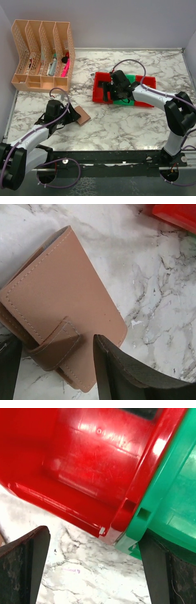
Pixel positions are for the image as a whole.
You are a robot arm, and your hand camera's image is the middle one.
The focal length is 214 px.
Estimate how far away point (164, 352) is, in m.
0.276
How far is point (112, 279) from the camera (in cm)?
19.7
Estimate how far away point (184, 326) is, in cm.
29.6
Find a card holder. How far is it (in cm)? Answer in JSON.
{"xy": [59, 302], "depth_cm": 13.7}
